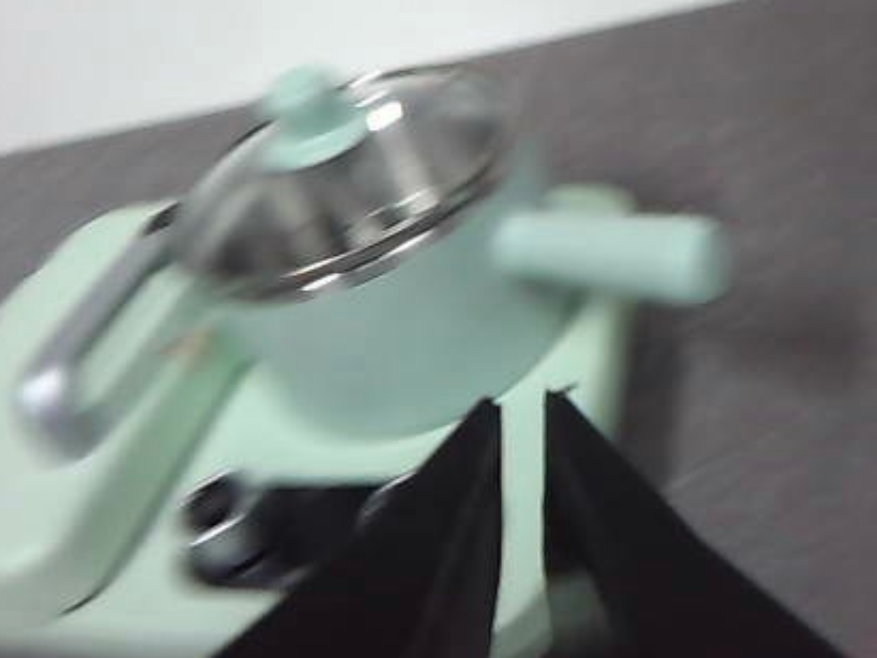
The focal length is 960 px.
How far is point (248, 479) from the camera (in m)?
0.375
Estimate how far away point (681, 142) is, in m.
0.608
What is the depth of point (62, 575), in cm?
36.7
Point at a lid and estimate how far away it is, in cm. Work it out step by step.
Position in the image: (357, 167)
Edge pixels: (203, 277), (461, 71)
Size in pixels = sqrt((461 - 203)**2 + (277 - 71)**2) = 330 px
Actual size ~ 14.3 cm
Depth = focal length * actual size / size in pixels = 960 * 14.3 / 330 = 41.6 cm
